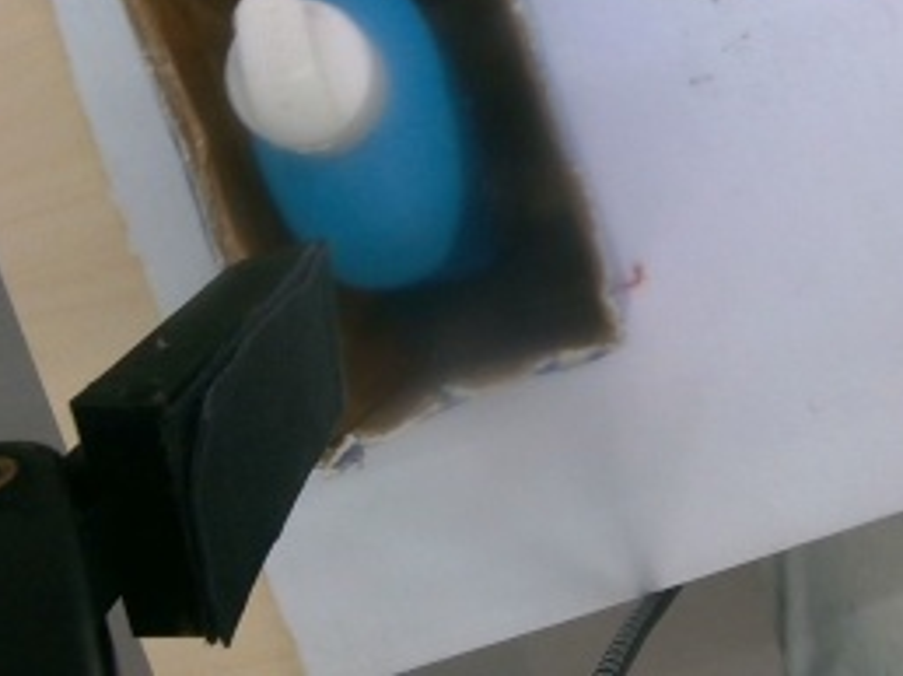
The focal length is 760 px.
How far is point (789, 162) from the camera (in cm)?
35.0
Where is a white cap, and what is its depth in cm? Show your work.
Location: (302, 71)
Endpoints: (232, 45), (381, 107)
Span in pixels = sqrt((381 - 232)^2 + (107 - 45)^2) = 161 px
Real span ≈ 3.3 cm
Distance = focal length * real span / span in pixels = 760 * 3.3 / 161 = 15.6 cm
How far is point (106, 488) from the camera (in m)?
0.064
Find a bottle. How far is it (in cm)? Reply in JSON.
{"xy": [344, 99], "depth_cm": 16.7}
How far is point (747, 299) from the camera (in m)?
0.353
